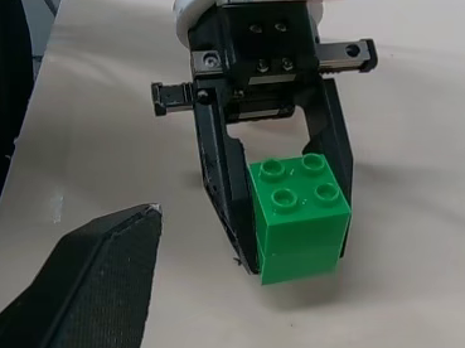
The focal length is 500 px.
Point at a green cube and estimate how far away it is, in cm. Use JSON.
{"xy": [301, 208], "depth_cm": 17.1}
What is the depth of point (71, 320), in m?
0.062
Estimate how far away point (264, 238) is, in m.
0.173
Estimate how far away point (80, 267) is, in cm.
6.9
